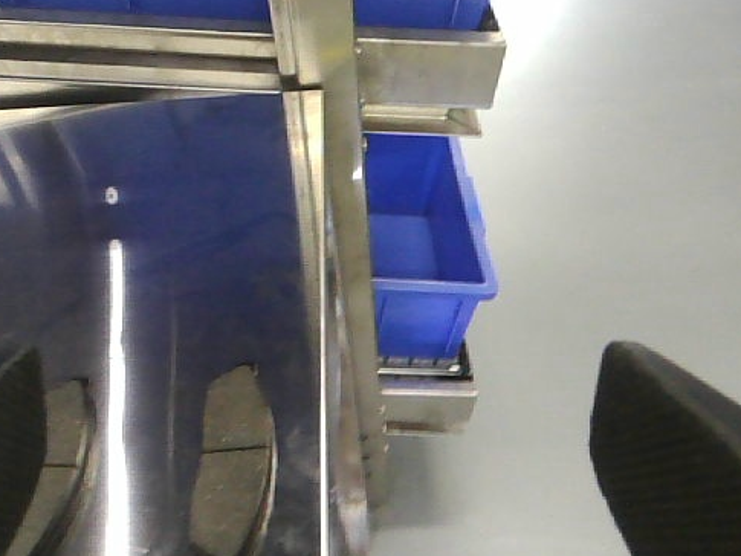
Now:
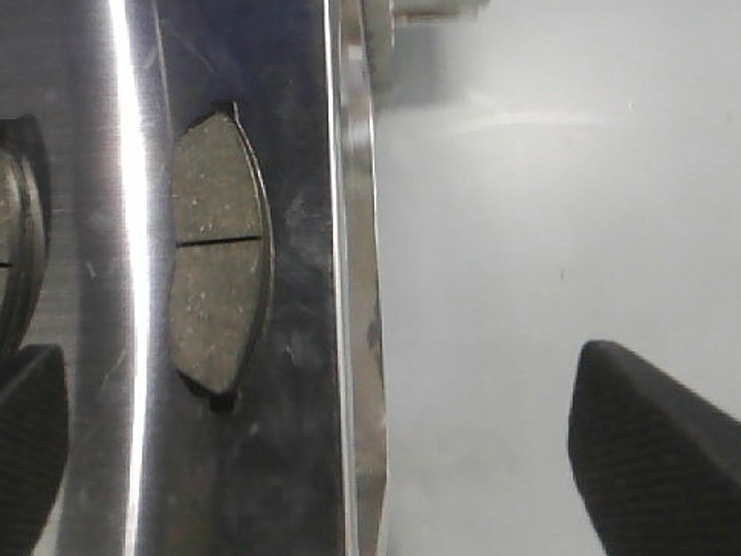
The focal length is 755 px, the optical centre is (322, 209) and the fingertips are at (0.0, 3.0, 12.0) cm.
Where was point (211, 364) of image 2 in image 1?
[221, 537]
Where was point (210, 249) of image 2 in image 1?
[227, 457]
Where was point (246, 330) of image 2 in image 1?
[251, 515]
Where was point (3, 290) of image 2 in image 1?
[66, 484]
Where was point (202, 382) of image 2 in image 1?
[212, 552]
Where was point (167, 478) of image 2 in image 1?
out of view
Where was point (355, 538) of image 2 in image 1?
out of view
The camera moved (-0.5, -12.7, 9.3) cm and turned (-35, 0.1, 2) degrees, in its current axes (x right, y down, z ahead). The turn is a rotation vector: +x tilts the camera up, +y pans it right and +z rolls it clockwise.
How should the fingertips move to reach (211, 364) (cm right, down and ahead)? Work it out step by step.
In image 1: (221, 537)
Lens distortion: small
Corrected for the turn = (221, 537) rotated by (35, -0.1, -2) degrees = (229, 58)
Shift in y = 58 − 364 = -306 px
Pixels from centre = 58 − 209 = -151 px
Depth = (focal length × move down − pixels from centre × move ahead) / shift = (755 × (-12.7) − (-151) × 9.3) / (-306) = (-9588.5 − (-1404.3)) / (-306) = -8184.2 / (-306) = 26.7 cm
Right of the camera = (x − centre x) × depth / focal length = (211 − 322) × 26.7 / 755 = -3.9 cm
Down from the camera = (y − centre y) × depth / focal length = (364 − 209) × 26.7 / 755 = 5.5 cm
From the fingertips = (right, down, depth) − fingertips = (-3.9, 5.5, 26.7) − (0.0, 3.0, 12.0) = (-3.9, 2.5, 14.7) cm
Would the fingertips close on that exact spot? no
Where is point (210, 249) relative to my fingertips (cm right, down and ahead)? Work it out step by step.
In image 1: (227, 457)
Lens distortion: small
Corrected for the turn = (227, 457) rotated by (35, -0.1, -2) degrees = (227, -16)
Shift in y = -16 − 249 = -265 px
Pixels from centre = -16 − 209 = -225 px
Depth = (focal length × move down − pixels from centre × move ahead) / shift = (755 × (-12.7) − (-225) × 9.3) / (-265) = (-9588.5 − (-2092.5)) / (-265) = -7496 / (-265) = 28.3 cm
Right of the camera = (x − centre x) × depth / focal length = (210 − 322) × 28.3 / 755 = -4.2 cm
Down from the camera = (y − centre y) × depth / focal length = (249 − 209) × 28.3 / 755 = 1.5 cm
From the fingertips = (right, down, depth) − fingertips = (-4.2, 1.5, 28.3) − (0.0, 3.0, 12.0) = (-4.2, -1.5, 16.3) cm
Would the fingertips close on that exact spot? no
